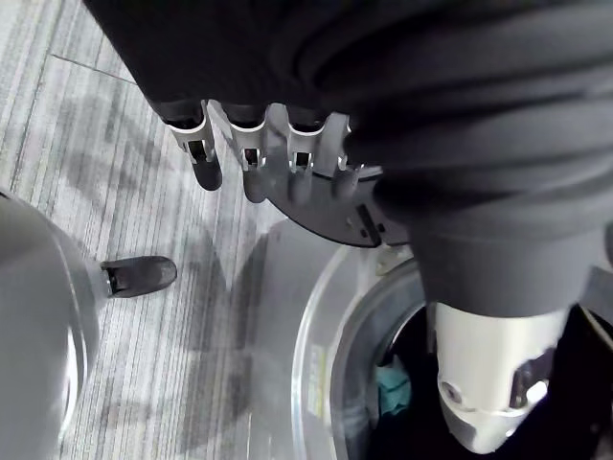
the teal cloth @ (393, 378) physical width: 4 cm
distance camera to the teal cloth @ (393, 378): 35 cm
